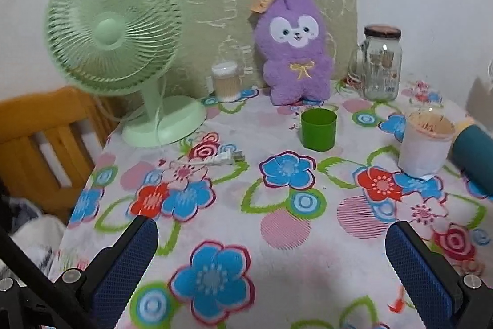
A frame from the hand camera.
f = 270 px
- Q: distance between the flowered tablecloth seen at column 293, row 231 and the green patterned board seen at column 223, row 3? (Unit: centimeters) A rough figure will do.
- 45 centimeters
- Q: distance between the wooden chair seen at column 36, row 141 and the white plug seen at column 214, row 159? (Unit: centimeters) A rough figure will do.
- 59 centimeters
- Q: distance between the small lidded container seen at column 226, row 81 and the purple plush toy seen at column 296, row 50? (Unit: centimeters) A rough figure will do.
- 15 centimeters
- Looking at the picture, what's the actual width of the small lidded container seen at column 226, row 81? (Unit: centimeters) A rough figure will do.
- 6 centimeters
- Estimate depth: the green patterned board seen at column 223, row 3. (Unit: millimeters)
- 499 millimeters
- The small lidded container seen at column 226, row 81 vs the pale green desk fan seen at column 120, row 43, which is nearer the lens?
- the pale green desk fan
